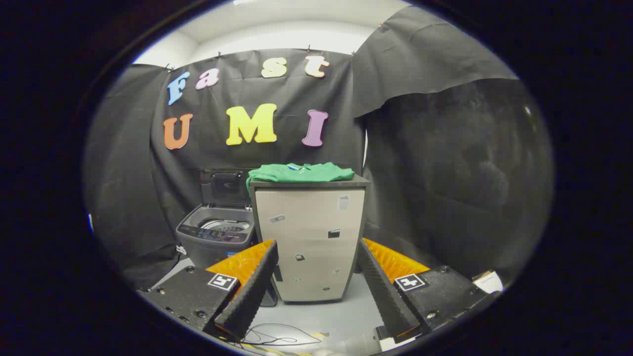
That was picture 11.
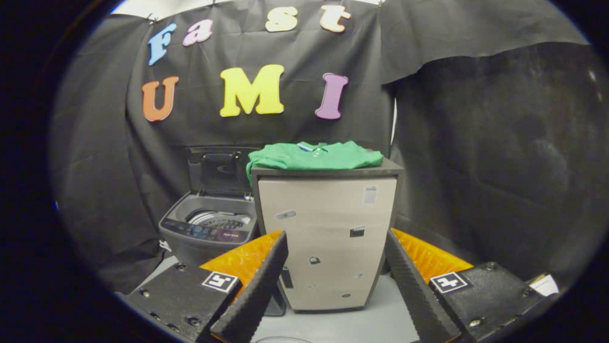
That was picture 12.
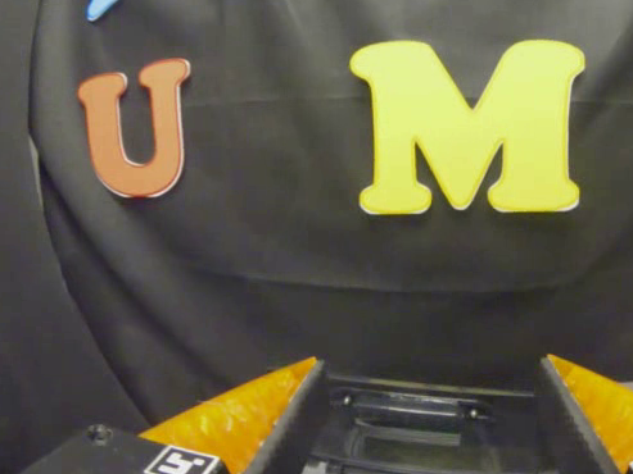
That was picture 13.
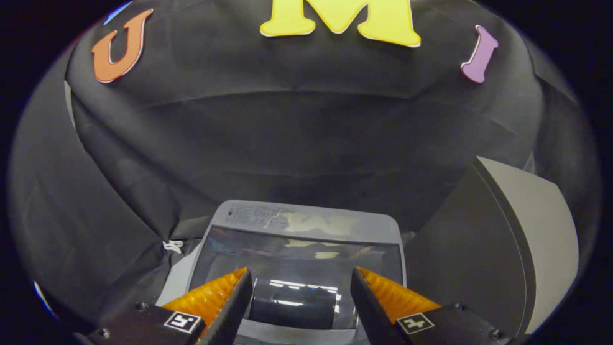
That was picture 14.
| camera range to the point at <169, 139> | 518 millimeters. |
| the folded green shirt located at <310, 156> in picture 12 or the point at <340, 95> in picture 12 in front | The folded green shirt located at <310, 156> in picture 12. |
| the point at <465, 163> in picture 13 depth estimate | 576 millimeters. |
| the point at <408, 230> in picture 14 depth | 900 millimeters. |
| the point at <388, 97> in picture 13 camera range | 566 millimeters. |
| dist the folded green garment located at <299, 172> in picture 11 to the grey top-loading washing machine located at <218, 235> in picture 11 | 437 millimeters. |
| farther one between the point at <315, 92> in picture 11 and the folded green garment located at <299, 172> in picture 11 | The point at <315, 92> in picture 11. |
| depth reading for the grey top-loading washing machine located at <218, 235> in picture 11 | 491 millimeters. |
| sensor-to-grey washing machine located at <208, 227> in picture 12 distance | 576 millimeters. |
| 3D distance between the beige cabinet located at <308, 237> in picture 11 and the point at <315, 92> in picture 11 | 1046 millimeters. |
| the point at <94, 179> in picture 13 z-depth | 805 millimeters. |
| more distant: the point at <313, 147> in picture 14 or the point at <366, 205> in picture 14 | The point at <366, 205> in picture 14. |
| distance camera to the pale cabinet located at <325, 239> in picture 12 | 516 millimeters. |
